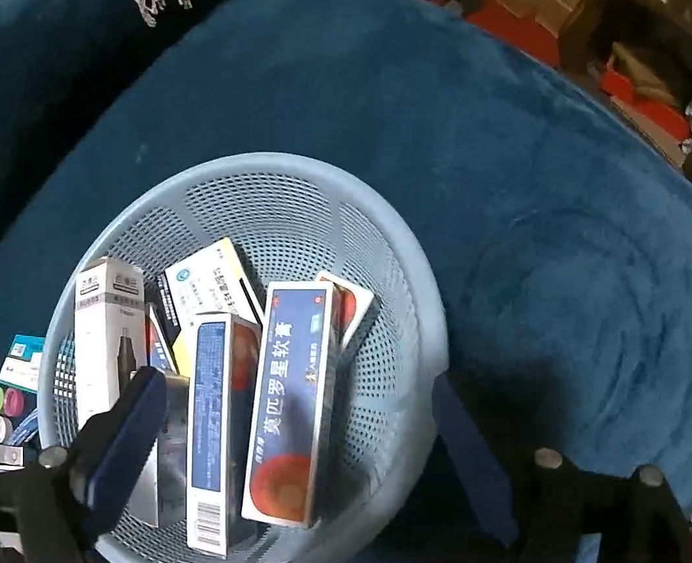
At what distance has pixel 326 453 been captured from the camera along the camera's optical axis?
179 millimetres

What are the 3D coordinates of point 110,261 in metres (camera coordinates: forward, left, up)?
(0.223, 0.148, 0.013)

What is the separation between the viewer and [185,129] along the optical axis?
0.39m

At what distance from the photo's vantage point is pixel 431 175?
11.26 inches

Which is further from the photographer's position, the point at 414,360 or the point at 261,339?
the point at 261,339

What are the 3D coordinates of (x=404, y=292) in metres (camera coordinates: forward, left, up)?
(0.184, -0.027, -0.005)

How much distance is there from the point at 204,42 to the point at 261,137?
0.25 m

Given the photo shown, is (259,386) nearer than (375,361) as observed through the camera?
Yes

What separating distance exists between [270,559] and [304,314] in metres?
0.12

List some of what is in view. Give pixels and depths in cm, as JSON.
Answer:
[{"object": "basket", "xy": [406, 263], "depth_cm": 18.0}, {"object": "long dark blue ointment box", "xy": [290, 407], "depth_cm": 18.3}]

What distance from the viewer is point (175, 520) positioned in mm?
188

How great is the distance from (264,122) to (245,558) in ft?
1.17

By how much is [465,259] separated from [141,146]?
37.0 cm

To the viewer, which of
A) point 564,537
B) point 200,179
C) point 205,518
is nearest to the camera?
point 564,537

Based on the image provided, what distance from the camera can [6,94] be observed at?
1.068 ft

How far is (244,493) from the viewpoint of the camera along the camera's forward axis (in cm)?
17.0

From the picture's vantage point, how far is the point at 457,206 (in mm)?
269

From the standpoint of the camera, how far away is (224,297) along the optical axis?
0.25 meters
